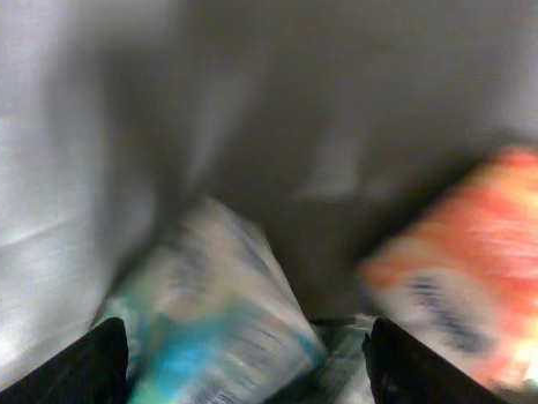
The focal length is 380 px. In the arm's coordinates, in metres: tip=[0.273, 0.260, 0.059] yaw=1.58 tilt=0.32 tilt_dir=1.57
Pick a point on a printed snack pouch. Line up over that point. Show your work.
Printed snack pouch: pixel (490, 277)
Spot straight below the gripper: (206, 256)
Offset right in the image ≈ 0.085 m
Offset up in the image ≈ -0.001 m
Image right, in the arm's axes = (cos(yaw), sin(yaw)) = (cos(1.58), sin(1.58)) = (-0.009, 1.000)
Image up, in the arm's axes = (-sin(yaw), cos(yaw)) = (-1.000, -0.009)
Move = offset right · image right + offset up · image up = 0.085 · (-0.009, 1.000) + (-0.001) · (-1.000, -0.009) = (0.000, 0.085) m
New position = tip + move = (0.273, 0.260) + (0.000, 0.085) = (0.273, 0.345) m
Distance to move = √(0.000² + 0.085²) = 0.085 m
Lined up before the move (within 0.02 m)? 0.085 ≥ 0.02, so no
